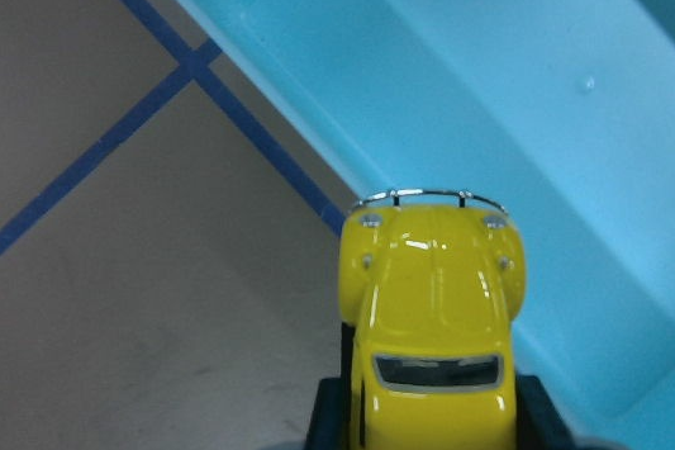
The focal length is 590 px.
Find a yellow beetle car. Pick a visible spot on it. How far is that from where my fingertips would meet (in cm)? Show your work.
Where the fingertips would meet: at (429, 414), depth ≈ 16.0 cm
Yellow beetle car: at (431, 283), depth ≈ 14.2 cm
Ahead = object depth − fingertip depth = 14.2 − 16.0 = -1.8 cm
Right of the fingertips ≈ -0.1 cm
Down from the fingertips ≈ -3.8 cm
Distance = √(ahead² + right² + down²) = √((-1.8)² + (-0.1)² + (-3.8)²) = 4.2 cm
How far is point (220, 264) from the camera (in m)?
0.32
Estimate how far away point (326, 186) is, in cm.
31.4
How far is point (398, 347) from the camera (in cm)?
13.5
